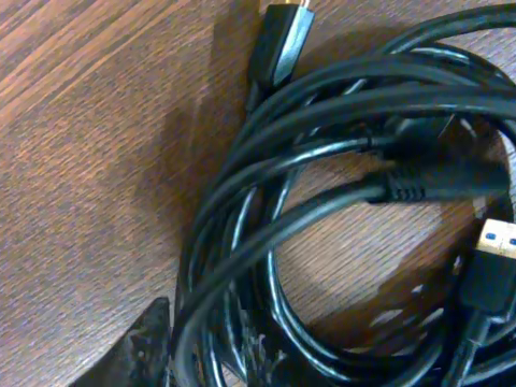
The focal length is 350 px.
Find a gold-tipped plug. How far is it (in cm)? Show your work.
Position in the image: (284, 32)
Endpoints: (254, 48), (294, 64)
Apparent span = sqrt((294 - 254)^2 + (64 - 48)^2) = 43 px
Real span ≈ 1.2 cm
Distance = focal length * real span / apparent span = 350 * 1.2 / 43 = 9.8 cm
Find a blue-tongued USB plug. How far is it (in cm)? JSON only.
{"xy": [499, 245], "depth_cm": 10.8}
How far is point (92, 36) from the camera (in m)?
0.102
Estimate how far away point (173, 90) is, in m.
0.106
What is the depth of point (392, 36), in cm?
10.7
